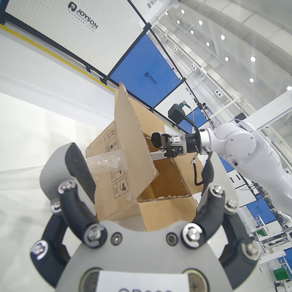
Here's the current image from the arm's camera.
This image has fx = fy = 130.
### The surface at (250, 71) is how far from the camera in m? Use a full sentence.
The z-distance from the camera to the surface at (250, 71) is 4.76 m.

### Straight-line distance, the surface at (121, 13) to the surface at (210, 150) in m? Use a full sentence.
Taking depth into account, the surface at (121, 13) and the surface at (210, 150) are 2.22 m apart.

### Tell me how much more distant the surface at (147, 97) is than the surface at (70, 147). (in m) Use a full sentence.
Compared with the surface at (70, 147), the surface at (147, 97) is farther from the lens by 2.85 m.

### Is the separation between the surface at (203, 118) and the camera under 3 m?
nope

